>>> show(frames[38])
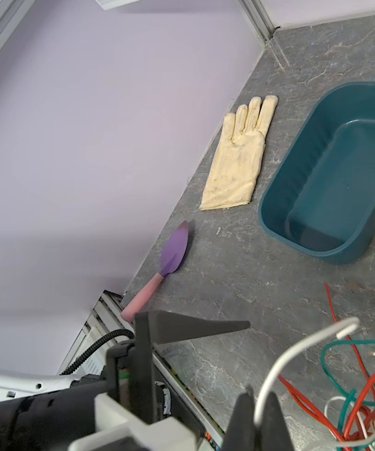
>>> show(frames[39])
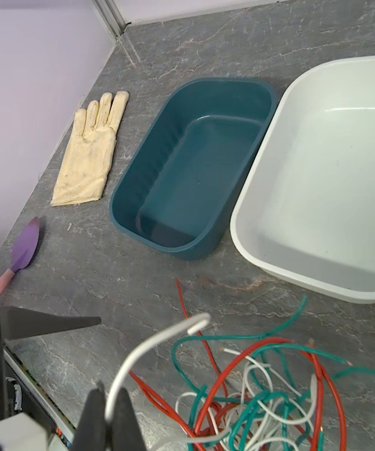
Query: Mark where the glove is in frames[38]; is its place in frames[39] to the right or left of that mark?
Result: left
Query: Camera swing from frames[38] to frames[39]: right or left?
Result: right
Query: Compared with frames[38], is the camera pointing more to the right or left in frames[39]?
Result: right
